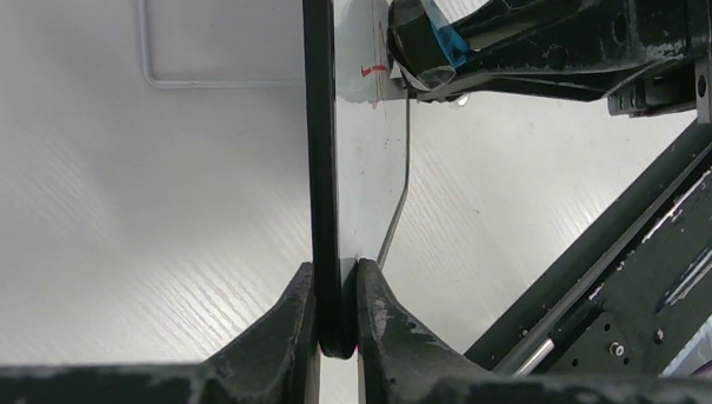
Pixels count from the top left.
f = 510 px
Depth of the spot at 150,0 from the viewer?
0.262 m
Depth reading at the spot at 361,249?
0.145 m
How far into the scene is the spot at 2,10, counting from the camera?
0.239 m
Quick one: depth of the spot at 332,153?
0.109 m
